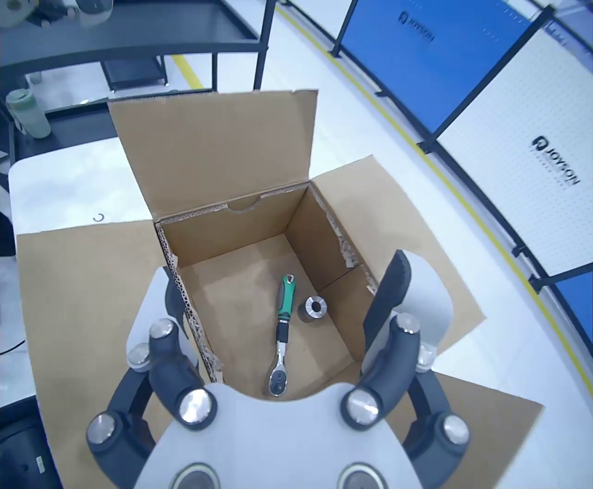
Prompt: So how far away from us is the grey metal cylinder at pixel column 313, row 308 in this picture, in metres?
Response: 0.39 metres from the camera.

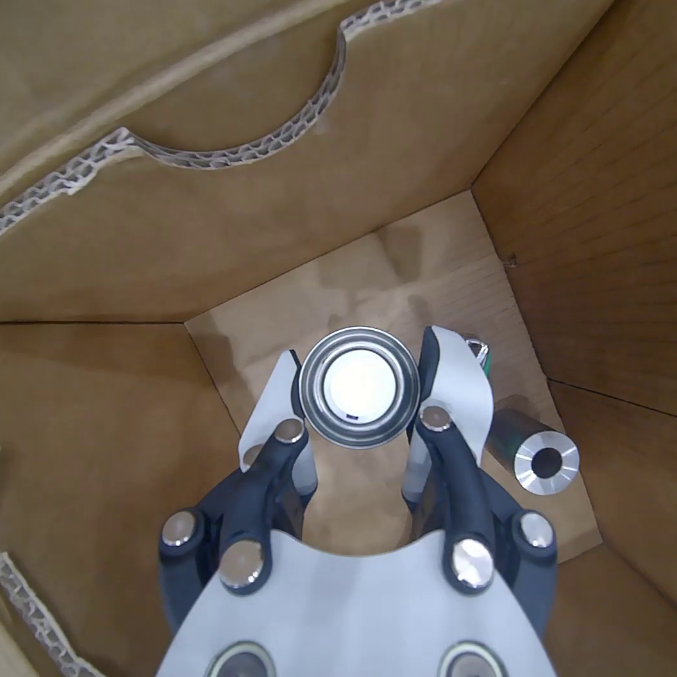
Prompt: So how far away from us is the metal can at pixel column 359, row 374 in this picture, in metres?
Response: 0.10 metres from the camera.

